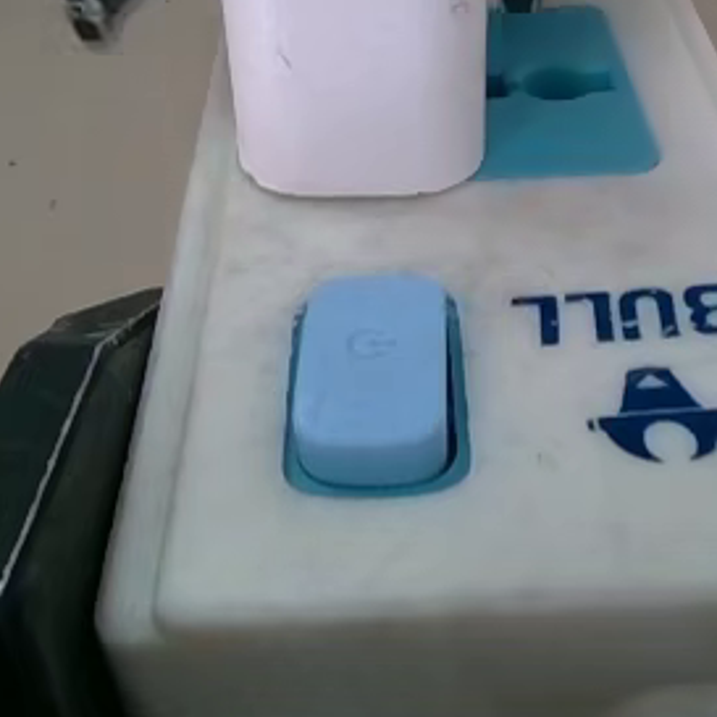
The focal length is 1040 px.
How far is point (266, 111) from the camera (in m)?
0.089
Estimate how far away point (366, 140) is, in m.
0.088
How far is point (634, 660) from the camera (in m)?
0.064
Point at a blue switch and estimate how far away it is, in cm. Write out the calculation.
Position in the image: (369, 392)
Endpoints: (292, 380), (447, 380)
Apparent size = 447 - 292 = 155 px
True size ≈ 1.1 cm
Depth = focal length * true size / apparent size = 1040 * 1.1 / 155 = 7.4 cm
